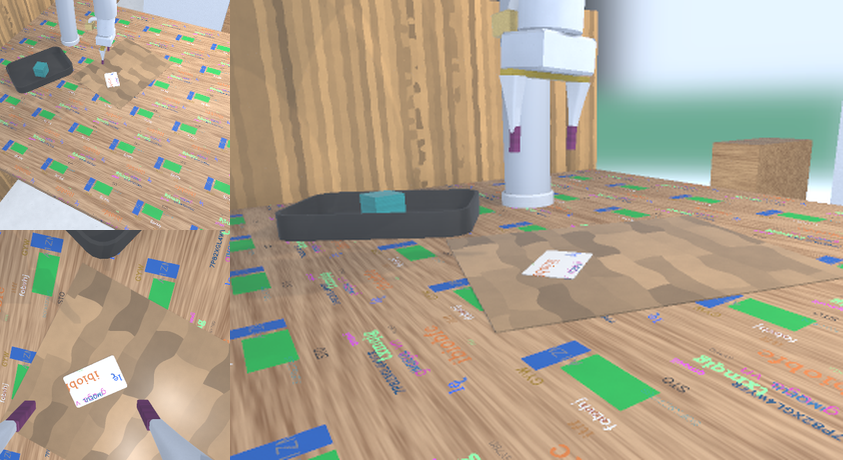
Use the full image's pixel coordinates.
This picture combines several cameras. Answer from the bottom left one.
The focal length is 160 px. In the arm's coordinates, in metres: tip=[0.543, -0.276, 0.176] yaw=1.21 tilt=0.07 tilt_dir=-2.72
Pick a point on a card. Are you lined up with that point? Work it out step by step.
Card: at (95, 381)
Going straight down, the gripper lands at: (96, 368)
Error right in the picture ≈ -0.002 m
Error up in the picture ≈ -0.021 m
Picture right, in the arm's axes = (cos(yaw), sin(yaw)) = (cos(1.21), sin(1.21)) = (0.353, 0.936)
Picture up, in the arm's axes = (-sin(yaw), cos(yaw)) = (-0.936, 0.353)
Move = error right × picture right + error up × picture up = -0.002 × (0.353, 0.936) + (-0.021) × (-0.936, 0.353) = (0.019, -0.009) m
Target = tip + move = (0.543, -0.276) + (0.019, -0.009) = (0.562, -0.285) m
Distance to move = √(0.019² + (-0.009)²) = 0.021 m
Lined up (within 0.02 m)? 0.021 ≥ 0.02, so no
